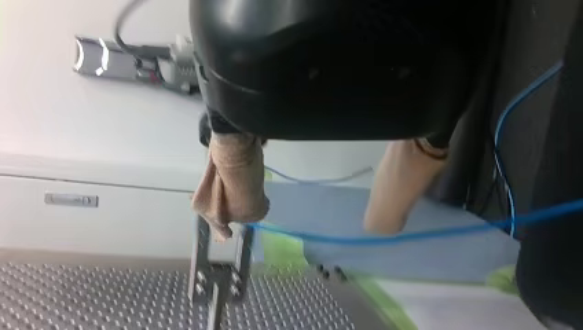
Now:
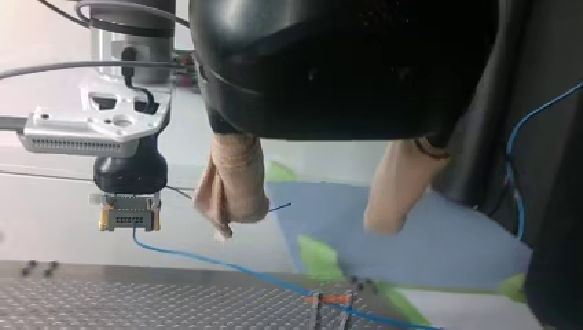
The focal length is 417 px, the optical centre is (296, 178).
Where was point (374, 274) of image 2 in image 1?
[346, 266]
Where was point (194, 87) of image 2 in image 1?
[164, 86]
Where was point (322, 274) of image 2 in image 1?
[284, 263]
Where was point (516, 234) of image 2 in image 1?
[508, 232]
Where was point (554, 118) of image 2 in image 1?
[541, 104]
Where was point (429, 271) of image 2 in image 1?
[410, 264]
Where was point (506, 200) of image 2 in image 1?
[495, 198]
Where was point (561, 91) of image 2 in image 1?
[546, 75]
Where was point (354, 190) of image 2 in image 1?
[333, 191]
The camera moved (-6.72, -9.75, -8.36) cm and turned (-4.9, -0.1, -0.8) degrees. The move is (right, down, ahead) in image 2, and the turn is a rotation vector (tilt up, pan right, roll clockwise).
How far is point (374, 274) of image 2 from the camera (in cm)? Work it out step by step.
Same point in image 1: (346, 266)
Lens distortion: small
With the camera's turn undone = (346, 266) rotated by (4.9, 0.1, 0.8) degrees = (345, 230)
Disparity in y = 230 - 274 = -44 px
Pixels from centre = 230 - 178 = 52 px
Depth = (focal length * move down - pixels from centre * move ahead) / disparity = (417 * (-9.75) - 52 * (-8.36)) / (-44) = (-4065.75 - (-434.72)) / (-44) = -3631.03 / (-44) = 82.5 cm
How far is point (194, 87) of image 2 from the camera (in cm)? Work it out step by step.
Same point in image 1: (164, 86)
Lens distortion: small
With the camera's turn undone = (164, 86) rotated by (4.9, 0.1, 0.8) degrees = (163, 46)
Disparity in y = 46 - 87 = -41 px
Pixels from centre = 46 - 178 = -132 px
Depth = (focal length * move down - pixels from centre * move ahead) / disparity = (417 * (-9.75) - (-132) * (-8.36)) / (-41) = (-4065.75 - 1103.52) / (-41) = -5169.27 / (-41) = 126.1 cm
